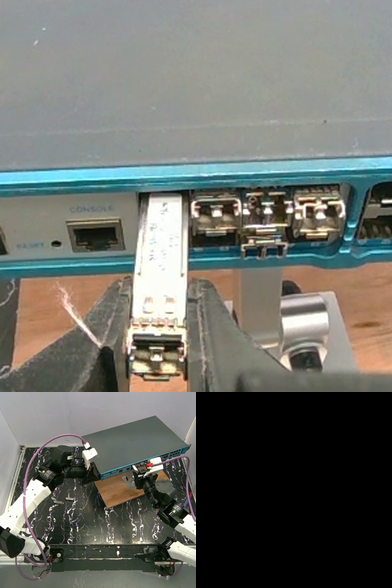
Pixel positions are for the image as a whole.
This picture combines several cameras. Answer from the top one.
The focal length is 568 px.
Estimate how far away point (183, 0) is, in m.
0.222
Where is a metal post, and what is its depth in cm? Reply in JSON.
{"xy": [283, 327], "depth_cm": 39.5}
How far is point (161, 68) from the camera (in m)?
0.186
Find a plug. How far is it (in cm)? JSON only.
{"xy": [162, 278], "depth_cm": 13.5}
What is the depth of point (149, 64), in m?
0.188
